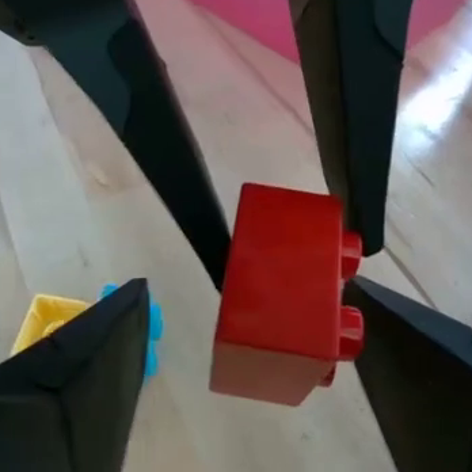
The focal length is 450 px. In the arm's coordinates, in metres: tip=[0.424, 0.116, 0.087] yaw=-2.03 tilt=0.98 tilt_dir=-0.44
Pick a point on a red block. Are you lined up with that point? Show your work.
Red block: at (286, 330)
Where the gripper would land if lowered straight down: (255, 303)
Gap right in the picture ≈ 0.002 m
Gap up in the picture ≈ -0.020 m
Picture right, in the arm's axes = (cos(yaw), sin(yaw)) = (cos(-2.03), sin(-2.03)) = (-0.443, -0.896)
Picture up, in the arm's axes = (-sin(yaw), cos(yaw)) = (0.896, -0.443)
Move = gap right × picture right + gap up × picture up = 0.002 × (-0.443, -0.896) + (-0.020) × (0.896, -0.443) = (-0.019, 0.007) m
Target = tip + move = (0.424, 0.116) + (-0.019, 0.007) = (0.405, 0.123) m
Distance to move = √((-0.019)² + 0.007²) = 0.02025 m
Lined up (within 0.02 m)? 0.02025 ≥ 0.02, so no
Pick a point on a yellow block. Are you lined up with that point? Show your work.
Yellow block: at (54, 309)
Where the gripper would land if lowered straight down: (255, 303)
Gap right in the picture ≈ -0.081 m
Gap up in the picture ≈ 0.033 m
Picture right, in the arm's axes = (cos(yaw), sin(yaw)) = (cos(-2.03), sin(-2.03)) = (-0.443, -0.896)
Picture up, in the arm's axes = (-sin(yaw), cos(yaw)) = (0.896, -0.443)
Move = gap right × picture right + gap up × picture up = -0.081 × (-0.443, -0.896) + 0.033 × (0.896, -0.443) = (0.065, 0.058) m
Target = tip + move = (0.424, 0.116) + (0.065, 0.058) = (0.489, 0.174) m
Distance to move = √(0.065² + 0.058²) = 0.087 m
Lined up (within 0.02 m)? 0.087 ≥ 0.02, so no
